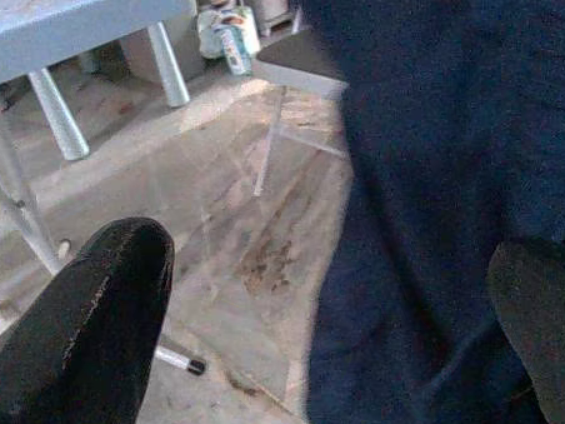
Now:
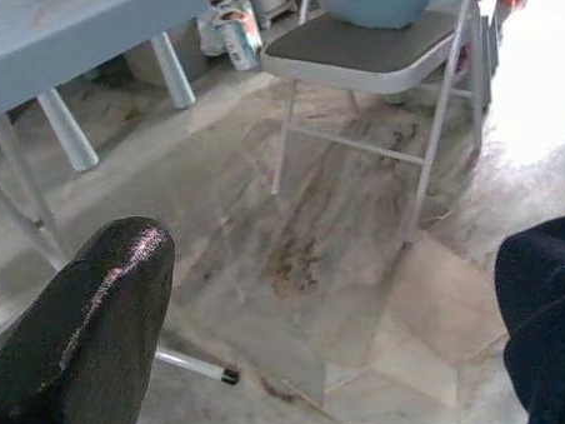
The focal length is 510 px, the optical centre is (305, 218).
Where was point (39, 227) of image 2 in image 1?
[20, 207]
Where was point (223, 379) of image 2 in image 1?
[189, 369]
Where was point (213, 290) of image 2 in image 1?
[187, 284]
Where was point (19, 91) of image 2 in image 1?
[2, 71]
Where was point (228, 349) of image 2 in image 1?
[196, 341]
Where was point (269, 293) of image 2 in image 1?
[242, 290]
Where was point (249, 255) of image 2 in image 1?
[226, 253]
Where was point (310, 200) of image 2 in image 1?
[291, 204]
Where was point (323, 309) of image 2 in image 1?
[292, 309]
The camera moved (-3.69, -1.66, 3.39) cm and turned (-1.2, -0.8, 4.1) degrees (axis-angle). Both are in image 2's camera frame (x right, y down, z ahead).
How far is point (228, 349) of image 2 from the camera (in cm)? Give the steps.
Same point in image 1: (196, 341)
Lens distortion: small
Corrected for the turn = (196, 341) rotated by (1.2, 0.8, -4.1) degrees = (213, 337)
Disparity in x = 213 - 228 = -15 px
Pixels from centre = 213 - 305 = -92 px
Depth = (focal length * move right - pixels from centre * move ahead) / disparity = (510 * (-3.69) - (-92) * 3.39) / (-15) = (-1881.9 - (-311.88)) / (-15) = -1570.02 / (-15) = 104.7 cm
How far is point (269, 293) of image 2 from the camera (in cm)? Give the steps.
Same point in image 1: (242, 290)
Lens distortion: small
Corrected for the turn = (242, 290) rotated by (1.2, 0.8, -4.1) degrees = (254, 283)
Disparity in x = 254 - 269 = -15 px
Pixels from centre = 254 - 305 = -51 px
Depth = (focal length * move right - pixels from centre * move ahead) / disparity = (510 * (-3.69) - (-51) * 3.39) / (-15) = (-1881.9 - (-172.89)) / (-15) = -1709.01 / (-15) = 113.9 cm
